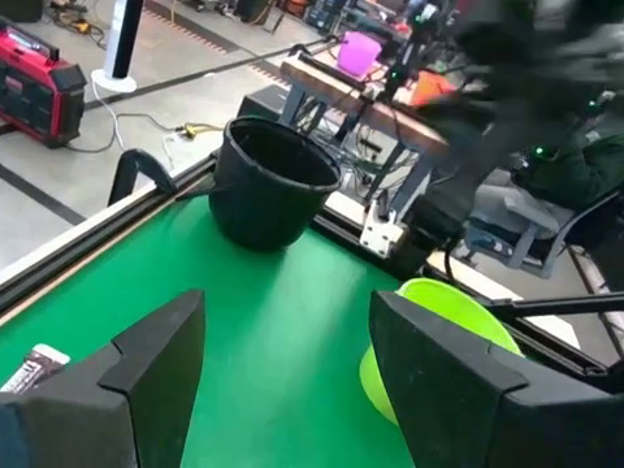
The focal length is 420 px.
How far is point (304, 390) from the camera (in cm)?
45.5
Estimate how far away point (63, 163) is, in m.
2.01
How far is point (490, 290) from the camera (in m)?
0.77
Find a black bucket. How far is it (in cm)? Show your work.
Pixel: (272, 195)
Edges: (214, 169), (322, 205)
Apparent size = sqrt((322 - 214)^2 + (205 - 169)^2) = 114 px
Real size: about 15.4 cm
Depth = focal length * real size / apparent size = 420 * 15.4 / 114 = 56.7 cm
